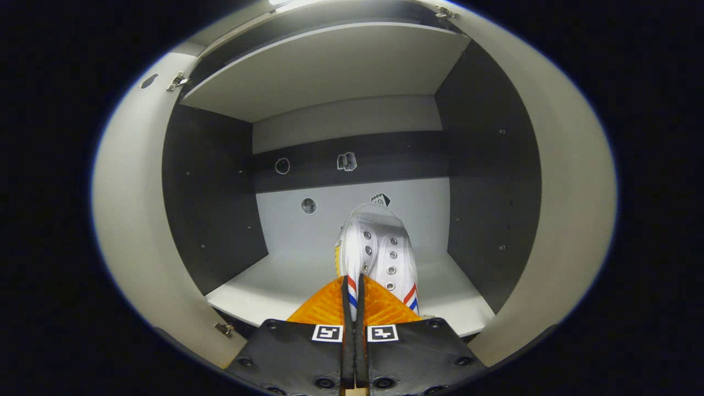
Q: Could you estimate how far the spot at (463, 96) is from the camera (mm)? Leave out the unit.
A: 187
Q: Does the spot at (411, 219) sit beyond the 500 mm mark from the camera? Return a boolean.
A: False
Q: For my depth test, please say which of the spot at (467, 110) and the spot at (295, 181) is the farther object.
A: spot at (295, 181)
